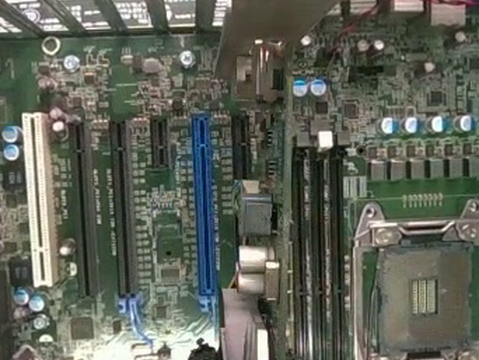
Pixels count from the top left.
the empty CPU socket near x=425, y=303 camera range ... 0.30 metres
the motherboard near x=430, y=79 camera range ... 0.29 metres
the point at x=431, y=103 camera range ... 0.29 metres
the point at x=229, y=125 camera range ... 0.28 metres
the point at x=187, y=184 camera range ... 0.28 metres
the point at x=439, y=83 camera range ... 0.29 metres
